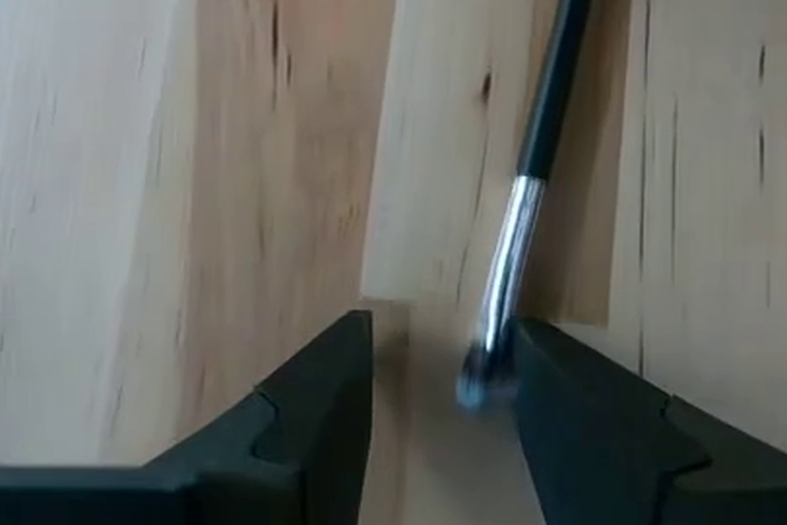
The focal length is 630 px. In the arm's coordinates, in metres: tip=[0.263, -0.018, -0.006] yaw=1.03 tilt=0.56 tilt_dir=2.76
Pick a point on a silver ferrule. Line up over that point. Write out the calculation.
Silver ferrule: at (499, 305)
Where the gripper would land: (455, 346)
Error right in the picture ≈ 0.008 m
Error up in the picture ≈ 0.007 m
Picture right, in the arm's axes = (cos(yaw), sin(yaw)) = (cos(1.03), sin(1.03)) = (0.515, 0.857)
Picture up, in the arm's axes = (-sin(yaw), cos(yaw)) = (-0.857, 0.515)
Move = error right × picture right + error up × picture up = 0.008 × (0.515, 0.857) + 0.007 × (-0.857, 0.515) = (-0.002, 0.010) m
New position = tip + move = (0.263, -0.018) + (-0.002, 0.010) = (0.261, -0.008) m
Distance to move = √((-0.002)² + 0.010²) = 0.010 m
Lined up before the move (within 0.02 m)? 0.010 < 0.02, so yes
